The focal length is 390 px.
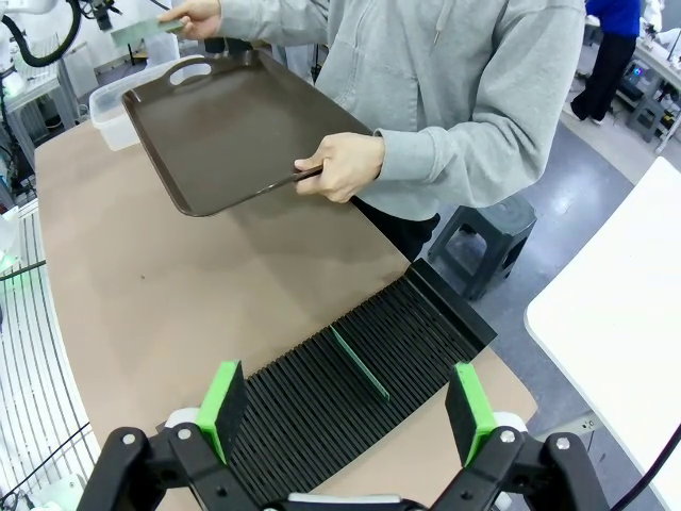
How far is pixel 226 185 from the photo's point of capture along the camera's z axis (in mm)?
496

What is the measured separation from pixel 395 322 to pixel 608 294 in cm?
48.4

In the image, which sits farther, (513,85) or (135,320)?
(135,320)

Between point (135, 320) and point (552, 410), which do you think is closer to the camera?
point (135, 320)

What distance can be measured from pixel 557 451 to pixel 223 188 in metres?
0.487

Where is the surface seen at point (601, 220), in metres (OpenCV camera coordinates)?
(1.678, -0.279, 2.029)

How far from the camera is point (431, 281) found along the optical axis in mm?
599

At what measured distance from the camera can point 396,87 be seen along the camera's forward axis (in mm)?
551

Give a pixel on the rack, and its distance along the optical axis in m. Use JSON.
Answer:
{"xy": [426, 330], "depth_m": 0.569}

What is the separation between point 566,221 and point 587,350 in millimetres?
1699

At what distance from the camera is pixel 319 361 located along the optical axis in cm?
53.0

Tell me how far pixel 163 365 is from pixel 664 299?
1045mm

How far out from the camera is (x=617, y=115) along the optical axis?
2.999m

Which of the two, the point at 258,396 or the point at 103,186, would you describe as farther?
the point at 103,186

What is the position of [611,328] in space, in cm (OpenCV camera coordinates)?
(53.6, 12.6, 61.2)

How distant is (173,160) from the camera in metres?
0.518

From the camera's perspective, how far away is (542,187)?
6.967 ft

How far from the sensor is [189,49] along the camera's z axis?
2.746 meters
